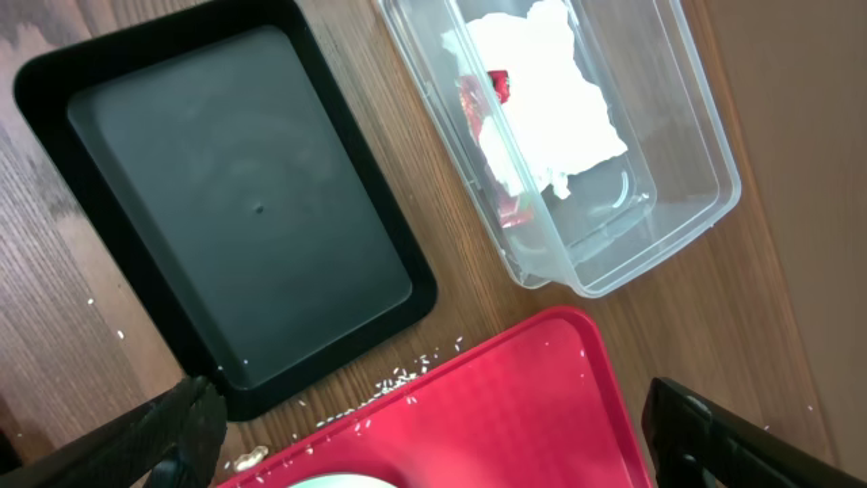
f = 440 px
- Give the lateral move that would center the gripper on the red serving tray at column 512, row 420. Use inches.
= right 3.0
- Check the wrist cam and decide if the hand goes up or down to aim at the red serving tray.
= down
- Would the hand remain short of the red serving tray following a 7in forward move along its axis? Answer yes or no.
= yes
